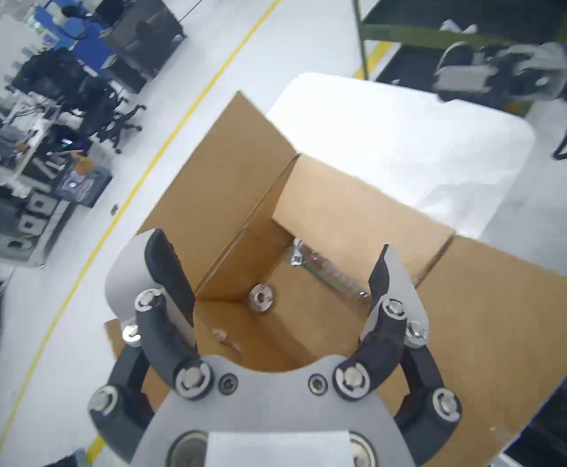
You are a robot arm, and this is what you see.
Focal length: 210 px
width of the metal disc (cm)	5.6
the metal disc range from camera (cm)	46.8
